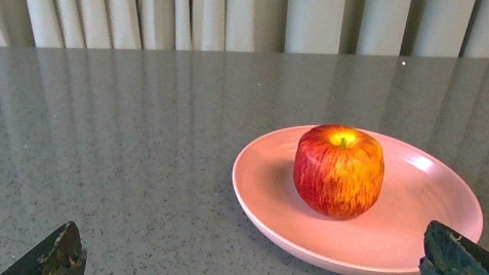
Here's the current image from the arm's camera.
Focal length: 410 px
Prompt: Tell me the horizontal and vertical moves to align the end effector with the plate near column 394, row 233. Answer in mm. Answer in a sentence.
Response: The in-plane displacement between the gripper axis and the plate near column 394, row 233 amounts to 136 millimeters to the right and 152 millimeters down.

Prompt: Along the gripper's pointing direction, would the apple near column 339, row 171 lie beyond a 74 millimeters advance?
Response: Yes.

Prompt: How far in front of the tool tip does the plate near column 394, row 233 sit along the approach axis, ignoring sideways offset in mm? Answer in a sentence.
Response: Moving straight along its axis, the tool tip reaches the level of the plate near column 394, row 233 after 163 millimeters.

Prompt: I'm aiming for the apple near column 339, row 171: left or right from here? Answer in a sentence.
Response: The apple near column 339, row 171 is positioned to the gripper's right.

